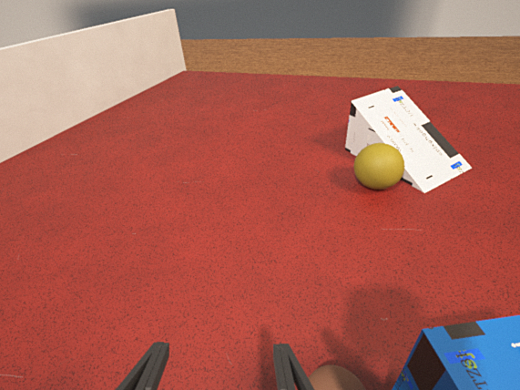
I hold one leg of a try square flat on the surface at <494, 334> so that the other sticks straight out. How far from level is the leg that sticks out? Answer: Approximately 90 degrees
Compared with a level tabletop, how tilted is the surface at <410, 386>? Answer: Approximately 90 degrees
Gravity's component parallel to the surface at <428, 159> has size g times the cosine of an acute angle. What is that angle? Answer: Approximately 59 degrees
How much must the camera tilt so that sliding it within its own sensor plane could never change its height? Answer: Approximately 52 degrees
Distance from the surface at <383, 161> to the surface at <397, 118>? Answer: Approximately 11 centimetres
